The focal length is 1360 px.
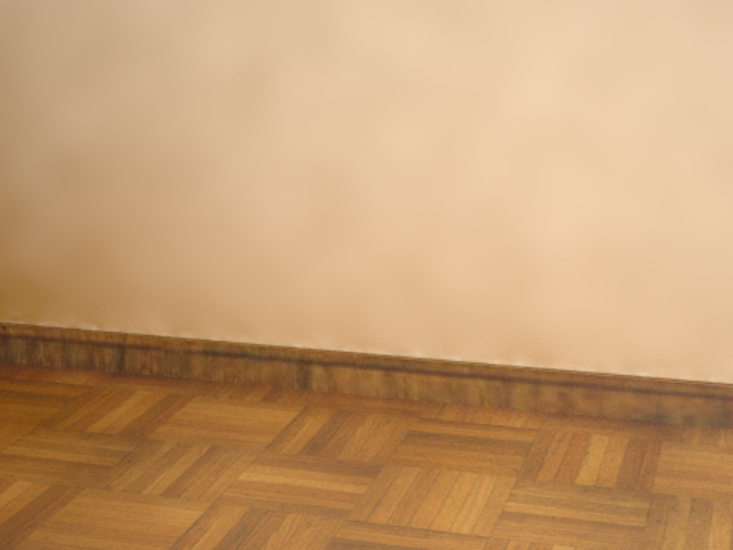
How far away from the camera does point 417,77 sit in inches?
114

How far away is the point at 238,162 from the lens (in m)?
3.07

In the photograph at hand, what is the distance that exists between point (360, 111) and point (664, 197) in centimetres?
68

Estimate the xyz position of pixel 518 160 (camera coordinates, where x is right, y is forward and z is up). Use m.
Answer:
(0.32, 2.88, 0.24)

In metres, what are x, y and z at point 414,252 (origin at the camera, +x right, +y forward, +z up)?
(0.11, 3.00, 0.05)

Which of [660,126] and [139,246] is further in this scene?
[139,246]

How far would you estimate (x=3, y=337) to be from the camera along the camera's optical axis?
11.0 ft

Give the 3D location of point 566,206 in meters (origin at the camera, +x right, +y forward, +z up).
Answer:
(0.42, 2.88, 0.15)

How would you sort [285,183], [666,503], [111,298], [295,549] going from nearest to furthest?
[295,549] → [666,503] → [285,183] → [111,298]

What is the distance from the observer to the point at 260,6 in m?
2.96

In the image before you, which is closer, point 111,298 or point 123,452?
point 123,452

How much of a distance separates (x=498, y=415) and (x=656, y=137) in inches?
27.4

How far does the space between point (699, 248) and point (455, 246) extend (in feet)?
1.71

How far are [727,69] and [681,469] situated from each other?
800 millimetres

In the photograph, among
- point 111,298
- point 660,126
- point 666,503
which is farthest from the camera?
point 111,298

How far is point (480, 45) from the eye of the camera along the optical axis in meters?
2.84

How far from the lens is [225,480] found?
2.67 metres

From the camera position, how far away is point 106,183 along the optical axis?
3179mm

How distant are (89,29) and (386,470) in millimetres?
1224

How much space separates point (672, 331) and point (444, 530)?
2.44ft

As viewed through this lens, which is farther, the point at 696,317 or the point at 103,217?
the point at 103,217

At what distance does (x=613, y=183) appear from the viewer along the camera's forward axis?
2837 millimetres

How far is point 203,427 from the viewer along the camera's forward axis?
2.94 meters
